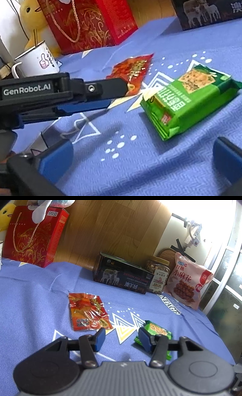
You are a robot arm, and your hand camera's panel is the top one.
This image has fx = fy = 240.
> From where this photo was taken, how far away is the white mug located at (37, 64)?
Roughly 53.2 cm.
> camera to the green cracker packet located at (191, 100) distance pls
I'd say 18.2 cm.
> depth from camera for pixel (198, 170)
Close to 14.4 cm.
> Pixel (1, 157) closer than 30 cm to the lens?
Yes
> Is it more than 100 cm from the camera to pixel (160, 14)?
No
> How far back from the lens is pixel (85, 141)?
Maybe 24.1 cm.
